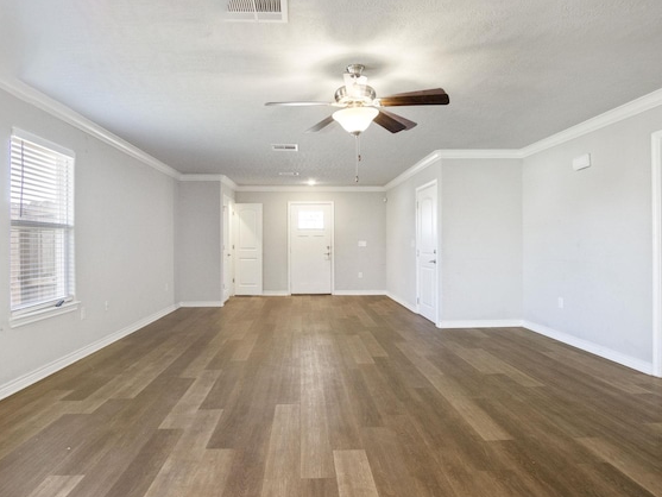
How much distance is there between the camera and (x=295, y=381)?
10.5ft

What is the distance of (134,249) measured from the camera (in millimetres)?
5004

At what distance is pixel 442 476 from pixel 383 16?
2.45 meters

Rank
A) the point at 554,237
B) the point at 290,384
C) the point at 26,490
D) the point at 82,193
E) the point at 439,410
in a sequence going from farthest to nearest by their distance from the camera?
the point at 554,237 > the point at 82,193 > the point at 290,384 > the point at 439,410 > the point at 26,490

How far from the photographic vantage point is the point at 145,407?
104 inches

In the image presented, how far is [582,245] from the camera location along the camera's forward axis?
4247 mm

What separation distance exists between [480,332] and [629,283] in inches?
69.8

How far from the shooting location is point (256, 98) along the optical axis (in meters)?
3.23

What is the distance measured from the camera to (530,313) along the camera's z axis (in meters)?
5.19

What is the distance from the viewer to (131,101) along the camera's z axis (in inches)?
128

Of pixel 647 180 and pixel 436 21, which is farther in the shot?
pixel 647 180

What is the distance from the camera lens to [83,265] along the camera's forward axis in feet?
12.6

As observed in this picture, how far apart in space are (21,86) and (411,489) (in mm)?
3820

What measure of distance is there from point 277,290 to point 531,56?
6.72 meters

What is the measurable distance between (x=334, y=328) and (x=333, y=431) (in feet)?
9.26

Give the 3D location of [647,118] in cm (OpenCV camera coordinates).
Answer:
(279, -115, 346)

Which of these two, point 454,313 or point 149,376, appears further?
point 454,313

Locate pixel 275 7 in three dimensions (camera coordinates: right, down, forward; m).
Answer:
(-0.30, -1.28, 2.02)

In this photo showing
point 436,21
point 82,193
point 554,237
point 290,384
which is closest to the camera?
point 436,21

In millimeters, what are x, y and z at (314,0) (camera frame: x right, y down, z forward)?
(-89, -1289, 1986)

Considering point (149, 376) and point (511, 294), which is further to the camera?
point (511, 294)

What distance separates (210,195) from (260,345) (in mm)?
3539

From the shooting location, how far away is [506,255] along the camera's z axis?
5.35m
